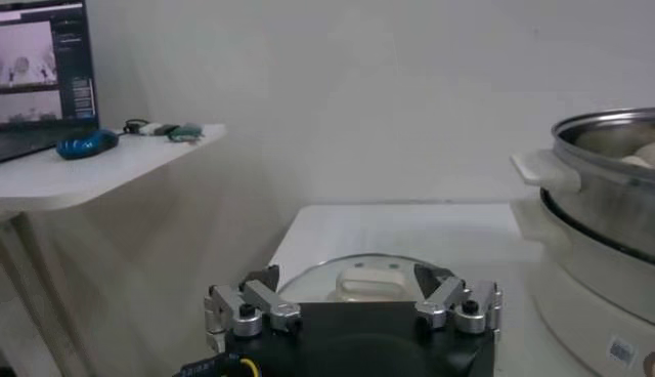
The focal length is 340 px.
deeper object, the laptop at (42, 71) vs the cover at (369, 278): the laptop
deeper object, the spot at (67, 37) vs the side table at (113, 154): the spot at (67, 37)
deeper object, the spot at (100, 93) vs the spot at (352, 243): the spot at (100, 93)
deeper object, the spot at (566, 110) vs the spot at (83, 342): the spot at (83, 342)
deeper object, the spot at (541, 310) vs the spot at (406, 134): the spot at (406, 134)
